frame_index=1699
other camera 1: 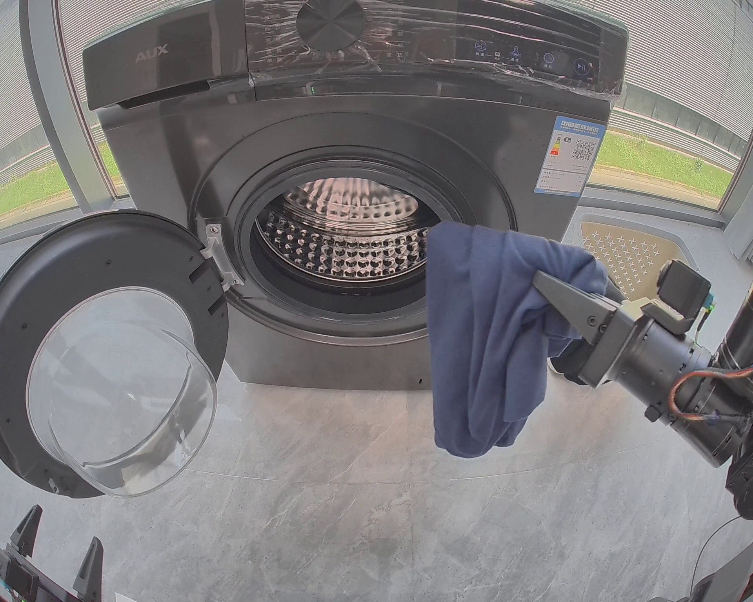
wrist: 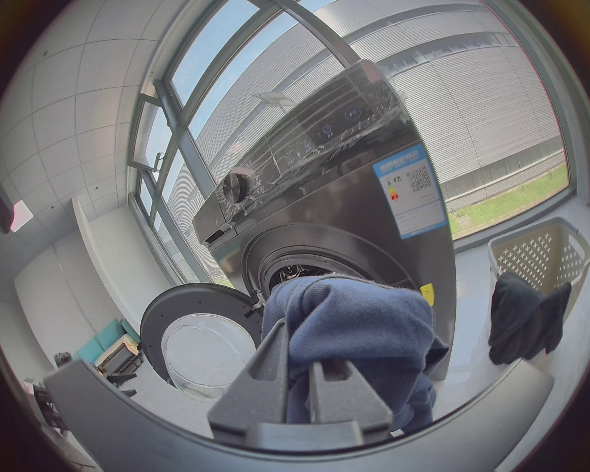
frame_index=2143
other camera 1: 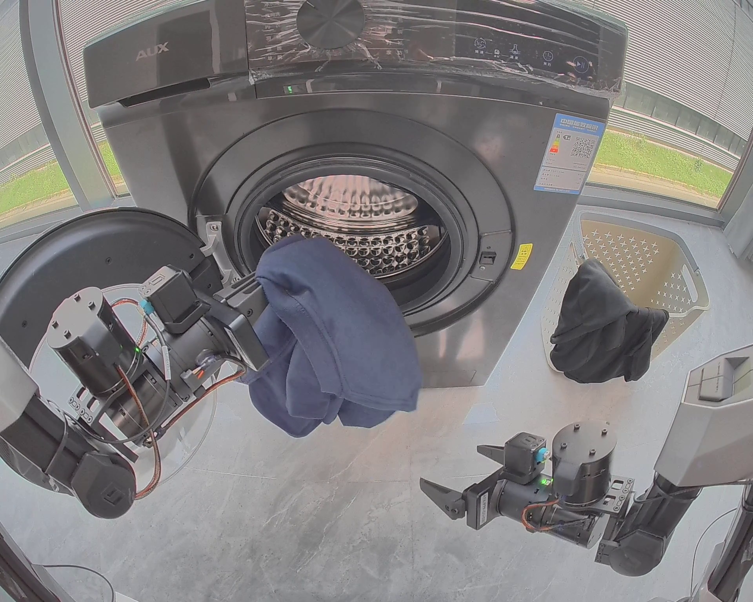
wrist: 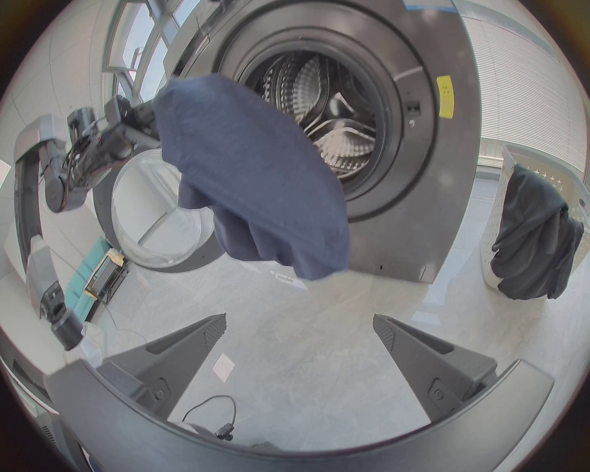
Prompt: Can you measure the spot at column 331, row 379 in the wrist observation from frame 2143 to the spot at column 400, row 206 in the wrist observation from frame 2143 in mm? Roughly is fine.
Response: 448mm

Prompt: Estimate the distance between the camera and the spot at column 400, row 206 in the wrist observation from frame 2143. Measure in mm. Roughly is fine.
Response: 262mm

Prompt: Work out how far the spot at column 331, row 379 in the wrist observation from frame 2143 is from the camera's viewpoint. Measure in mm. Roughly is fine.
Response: 326mm

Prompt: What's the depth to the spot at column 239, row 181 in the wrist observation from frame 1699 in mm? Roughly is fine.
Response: 270mm

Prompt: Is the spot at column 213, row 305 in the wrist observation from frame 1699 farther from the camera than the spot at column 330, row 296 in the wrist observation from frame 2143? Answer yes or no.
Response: no

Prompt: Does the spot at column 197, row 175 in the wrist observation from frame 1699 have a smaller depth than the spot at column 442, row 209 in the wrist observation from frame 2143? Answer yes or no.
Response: no

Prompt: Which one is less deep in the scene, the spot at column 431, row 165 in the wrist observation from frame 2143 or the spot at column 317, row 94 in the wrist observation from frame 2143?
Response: the spot at column 431, row 165 in the wrist observation from frame 2143

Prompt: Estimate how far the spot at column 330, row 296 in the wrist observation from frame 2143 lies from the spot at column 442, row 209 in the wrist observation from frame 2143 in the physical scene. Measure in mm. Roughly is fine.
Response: 405mm

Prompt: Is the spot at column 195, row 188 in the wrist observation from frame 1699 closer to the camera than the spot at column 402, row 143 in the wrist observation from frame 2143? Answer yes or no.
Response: no

